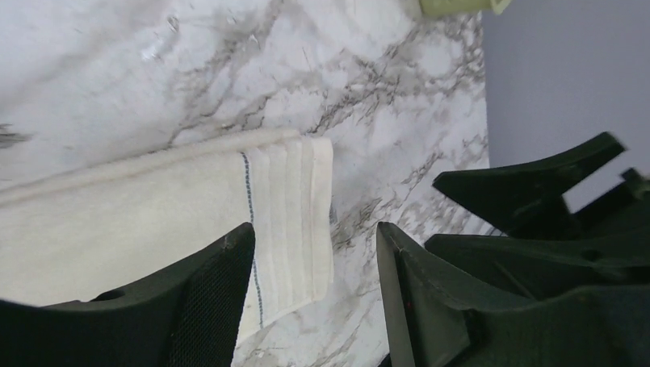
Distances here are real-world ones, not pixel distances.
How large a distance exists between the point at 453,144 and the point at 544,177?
0.860 ft

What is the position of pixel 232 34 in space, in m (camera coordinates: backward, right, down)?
(-0.247, -0.065, -0.105)

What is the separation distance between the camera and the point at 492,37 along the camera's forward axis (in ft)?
1.767

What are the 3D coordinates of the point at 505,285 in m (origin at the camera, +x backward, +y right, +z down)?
(-0.193, 0.102, 0.057)

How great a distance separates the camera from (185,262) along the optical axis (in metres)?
0.096

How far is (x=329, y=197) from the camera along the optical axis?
0.318 m

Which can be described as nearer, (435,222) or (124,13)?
(124,13)

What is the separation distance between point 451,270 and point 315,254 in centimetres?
24.2

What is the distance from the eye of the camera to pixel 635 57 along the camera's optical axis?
44.3 cm

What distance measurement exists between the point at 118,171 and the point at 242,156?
0.242ft

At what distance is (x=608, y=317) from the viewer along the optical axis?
0.032 meters

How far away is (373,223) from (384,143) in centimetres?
9.0

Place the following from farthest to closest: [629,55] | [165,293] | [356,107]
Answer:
[629,55] → [356,107] → [165,293]

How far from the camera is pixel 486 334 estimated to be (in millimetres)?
48

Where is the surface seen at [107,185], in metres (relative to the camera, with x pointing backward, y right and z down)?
(-0.198, -0.122, 0.001)

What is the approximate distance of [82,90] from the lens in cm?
19.2

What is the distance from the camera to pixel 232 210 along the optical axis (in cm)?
24.3

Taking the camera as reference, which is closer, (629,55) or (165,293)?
(165,293)

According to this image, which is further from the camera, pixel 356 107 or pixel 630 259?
pixel 356 107

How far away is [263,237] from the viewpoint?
0.900 feet

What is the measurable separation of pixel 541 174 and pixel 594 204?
0.037 m

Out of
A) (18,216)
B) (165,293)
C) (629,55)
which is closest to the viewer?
(165,293)

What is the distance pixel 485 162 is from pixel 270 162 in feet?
1.506
